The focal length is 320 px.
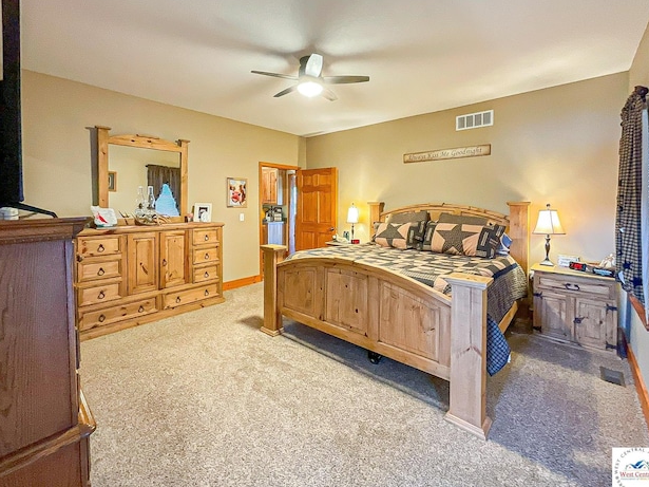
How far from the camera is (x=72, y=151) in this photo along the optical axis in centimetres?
353

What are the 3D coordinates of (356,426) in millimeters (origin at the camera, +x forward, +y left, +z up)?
(1951, -191, -1095)

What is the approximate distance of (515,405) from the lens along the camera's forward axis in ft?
7.06

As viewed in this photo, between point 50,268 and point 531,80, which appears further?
point 531,80

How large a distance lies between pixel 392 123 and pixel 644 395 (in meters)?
4.13

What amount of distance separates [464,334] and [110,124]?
4260 millimetres

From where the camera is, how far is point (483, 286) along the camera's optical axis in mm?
1841

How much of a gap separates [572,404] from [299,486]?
1.87 meters

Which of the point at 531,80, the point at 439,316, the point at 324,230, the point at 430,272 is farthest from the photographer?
the point at 324,230

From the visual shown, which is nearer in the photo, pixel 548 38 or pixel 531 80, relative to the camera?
pixel 548 38

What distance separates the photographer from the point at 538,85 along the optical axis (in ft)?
11.4

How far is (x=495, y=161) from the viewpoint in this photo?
3930mm

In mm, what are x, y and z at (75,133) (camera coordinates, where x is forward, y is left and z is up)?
(3531, 2711, 1196)

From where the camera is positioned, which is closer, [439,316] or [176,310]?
[439,316]

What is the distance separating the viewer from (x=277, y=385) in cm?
240

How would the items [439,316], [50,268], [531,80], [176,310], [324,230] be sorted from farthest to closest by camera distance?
[324,230], [176,310], [531,80], [439,316], [50,268]

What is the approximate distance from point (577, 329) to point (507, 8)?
274cm

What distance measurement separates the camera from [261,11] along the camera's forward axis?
219cm

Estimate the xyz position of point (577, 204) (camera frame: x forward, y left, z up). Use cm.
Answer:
(340, -267, 41)

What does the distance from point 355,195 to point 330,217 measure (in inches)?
23.1

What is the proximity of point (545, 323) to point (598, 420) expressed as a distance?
134 centimetres

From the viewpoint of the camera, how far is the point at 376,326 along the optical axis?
2.55 m

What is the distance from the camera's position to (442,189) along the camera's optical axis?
14.4 ft
